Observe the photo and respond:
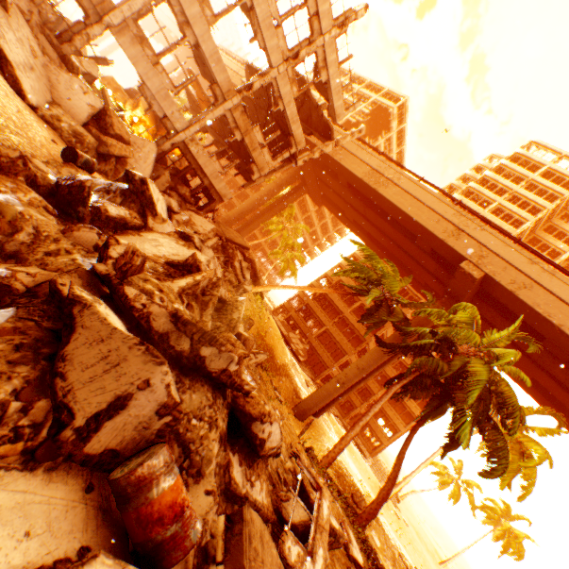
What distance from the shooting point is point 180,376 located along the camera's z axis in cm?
469

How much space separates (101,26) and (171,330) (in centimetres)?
1376

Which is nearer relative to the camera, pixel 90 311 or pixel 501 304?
pixel 90 311

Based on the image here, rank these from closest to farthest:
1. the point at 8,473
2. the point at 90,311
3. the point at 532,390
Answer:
the point at 8,473, the point at 90,311, the point at 532,390

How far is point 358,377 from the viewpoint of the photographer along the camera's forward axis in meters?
24.9

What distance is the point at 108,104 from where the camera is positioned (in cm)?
1666

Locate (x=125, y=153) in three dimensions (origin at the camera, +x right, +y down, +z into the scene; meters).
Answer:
(-6.28, -5.16, 11.87)

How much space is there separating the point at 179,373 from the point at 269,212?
37251 mm

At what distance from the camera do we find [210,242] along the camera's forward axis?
14.9 metres

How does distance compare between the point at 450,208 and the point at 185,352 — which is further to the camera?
the point at 450,208

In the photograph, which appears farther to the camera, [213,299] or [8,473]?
[213,299]

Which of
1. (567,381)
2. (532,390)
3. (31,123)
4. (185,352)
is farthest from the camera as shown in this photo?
(532,390)

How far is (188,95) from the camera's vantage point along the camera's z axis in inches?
1045

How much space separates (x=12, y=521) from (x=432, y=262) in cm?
2972

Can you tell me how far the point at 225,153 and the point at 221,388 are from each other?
2202 centimetres

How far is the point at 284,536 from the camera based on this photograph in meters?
5.46

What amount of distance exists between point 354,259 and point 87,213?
4946cm

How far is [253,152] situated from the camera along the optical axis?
1862 cm

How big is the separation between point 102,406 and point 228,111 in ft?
56.0

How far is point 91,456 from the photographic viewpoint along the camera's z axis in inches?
115

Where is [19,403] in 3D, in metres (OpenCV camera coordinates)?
(-2.47, 1.11, 2.80)

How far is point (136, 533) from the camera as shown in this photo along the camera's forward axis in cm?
257

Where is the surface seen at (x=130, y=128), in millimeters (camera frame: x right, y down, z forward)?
(-9901, -10008, 19397)
